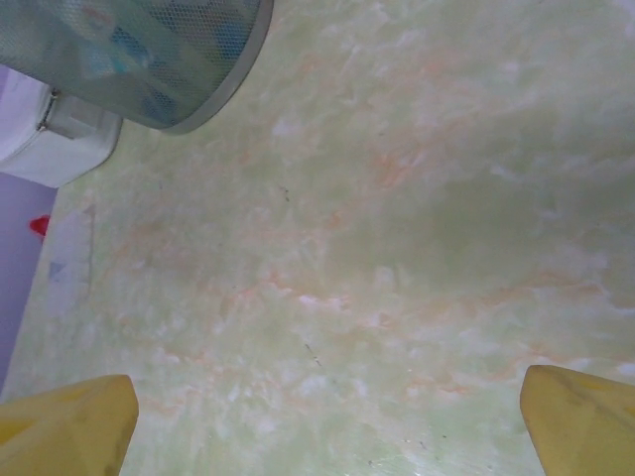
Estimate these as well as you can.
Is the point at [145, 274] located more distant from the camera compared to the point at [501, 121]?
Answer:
yes
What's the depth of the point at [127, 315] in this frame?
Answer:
About 15.6 inches from the camera.
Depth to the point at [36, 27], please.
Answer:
Looks like 10.8 inches.
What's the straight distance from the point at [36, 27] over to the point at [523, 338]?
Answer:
My estimate is 14.6 inches.
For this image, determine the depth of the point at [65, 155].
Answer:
19.6 inches or so.
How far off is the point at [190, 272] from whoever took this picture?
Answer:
Its depth is about 13.7 inches.
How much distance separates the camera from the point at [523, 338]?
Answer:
Its depth is about 7.2 inches.
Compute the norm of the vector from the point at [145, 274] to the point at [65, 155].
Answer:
Close to 9.2 inches.
